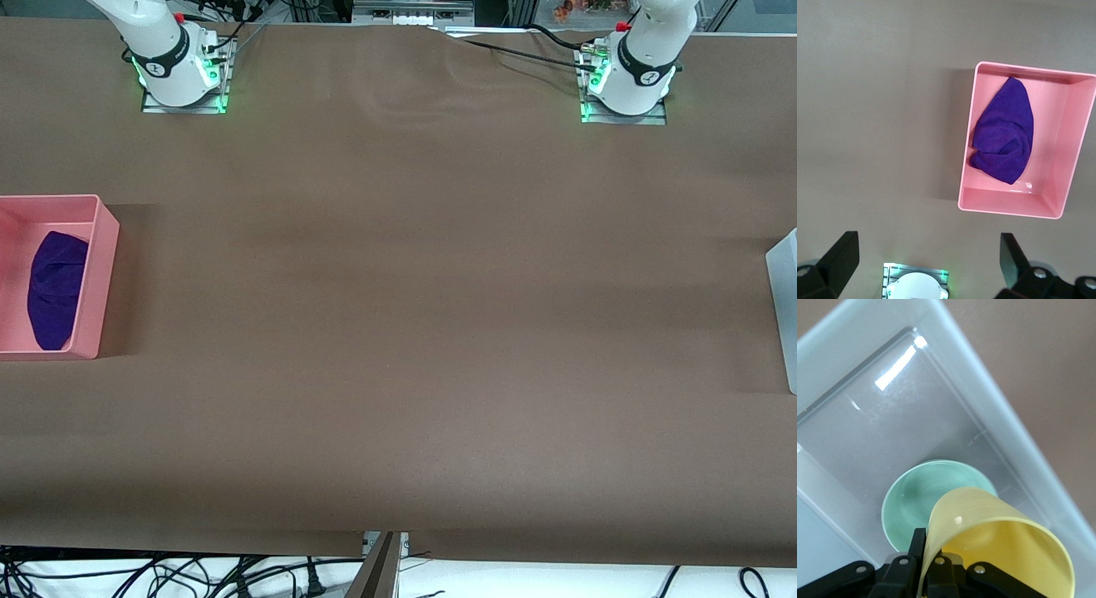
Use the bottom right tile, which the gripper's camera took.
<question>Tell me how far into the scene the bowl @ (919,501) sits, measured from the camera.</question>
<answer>28.7 cm</answer>
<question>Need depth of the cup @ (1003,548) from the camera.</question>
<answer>19.8 cm</answer>
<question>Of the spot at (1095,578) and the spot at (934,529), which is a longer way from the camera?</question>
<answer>The spot at (1095,578)</answer>
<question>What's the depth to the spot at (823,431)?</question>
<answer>26.2 cm</answer>
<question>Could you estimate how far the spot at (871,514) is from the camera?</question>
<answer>29.3 cm</answer>
